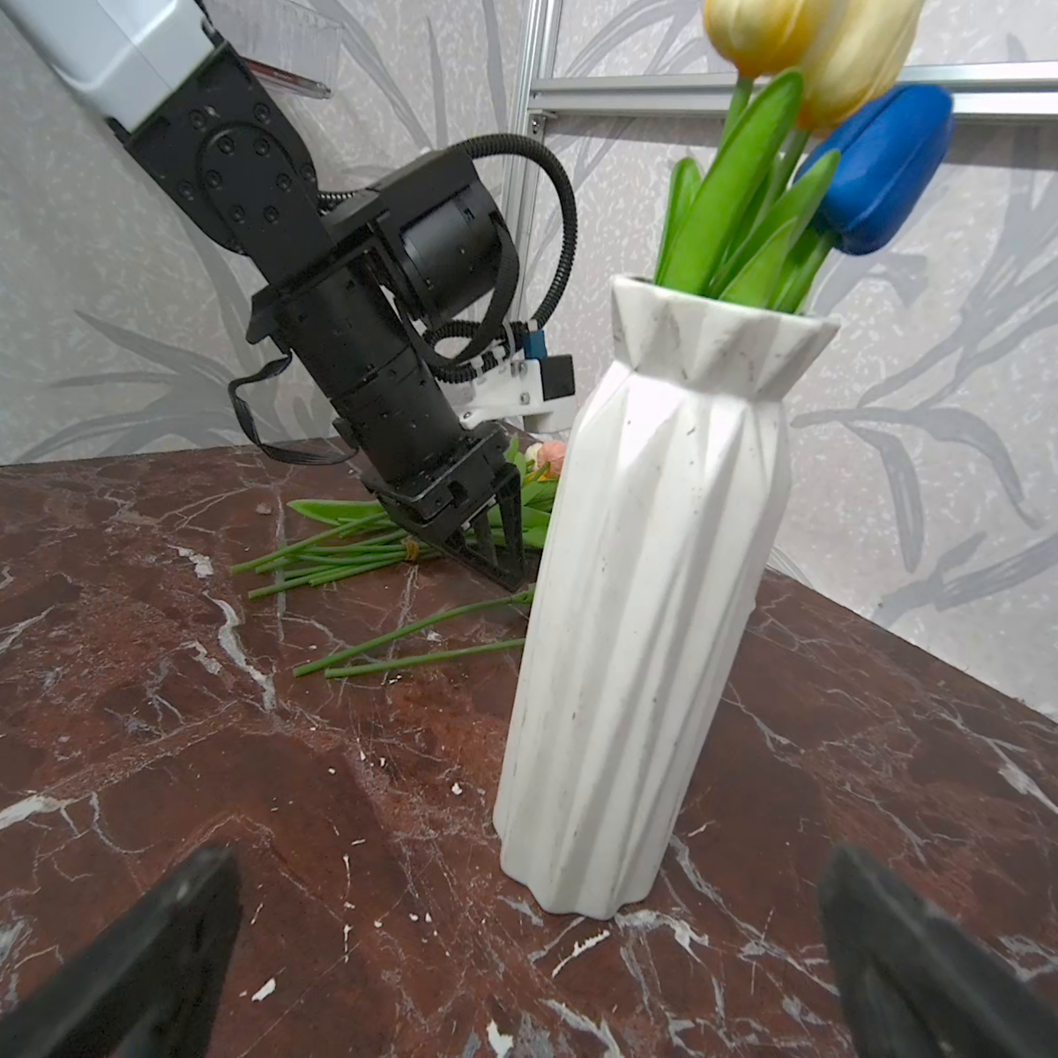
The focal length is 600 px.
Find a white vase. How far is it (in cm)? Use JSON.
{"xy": [677, 472], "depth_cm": 18.1}
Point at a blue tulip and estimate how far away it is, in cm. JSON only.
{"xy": [894, 137], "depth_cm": 16.5}
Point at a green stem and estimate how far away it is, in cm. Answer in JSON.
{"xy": [488, 648], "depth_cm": 41.4}
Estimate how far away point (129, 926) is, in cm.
7.5
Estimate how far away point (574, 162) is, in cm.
75.9
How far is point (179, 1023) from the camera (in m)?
0.080
